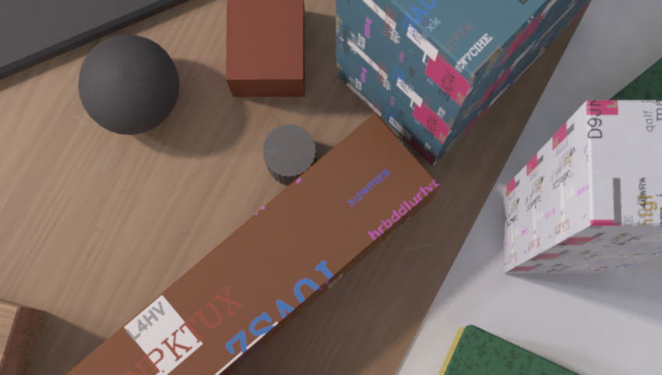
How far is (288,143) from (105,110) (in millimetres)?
77

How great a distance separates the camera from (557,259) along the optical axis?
454mm

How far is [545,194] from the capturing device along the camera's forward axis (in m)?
0.417

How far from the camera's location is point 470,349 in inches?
19.10

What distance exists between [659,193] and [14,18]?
308 millimetres

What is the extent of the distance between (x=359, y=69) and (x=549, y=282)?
0.420 feet

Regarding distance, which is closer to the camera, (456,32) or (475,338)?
(456,32)

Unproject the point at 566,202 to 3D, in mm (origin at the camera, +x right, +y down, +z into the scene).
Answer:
(74, 5, 378)

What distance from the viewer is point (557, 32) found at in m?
0.511

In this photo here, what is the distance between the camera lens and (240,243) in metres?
0.486

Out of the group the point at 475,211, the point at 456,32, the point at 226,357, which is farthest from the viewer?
the point at 475,211

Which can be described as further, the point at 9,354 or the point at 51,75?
the point at 51,75

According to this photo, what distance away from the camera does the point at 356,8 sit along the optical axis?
410 millimetres

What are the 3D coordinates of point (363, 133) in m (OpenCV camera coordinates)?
(0.013, -0.022, 0.492)

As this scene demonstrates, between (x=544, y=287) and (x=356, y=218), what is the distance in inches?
3.74

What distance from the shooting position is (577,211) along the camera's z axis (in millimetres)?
361

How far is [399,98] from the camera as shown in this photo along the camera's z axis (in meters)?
0.470

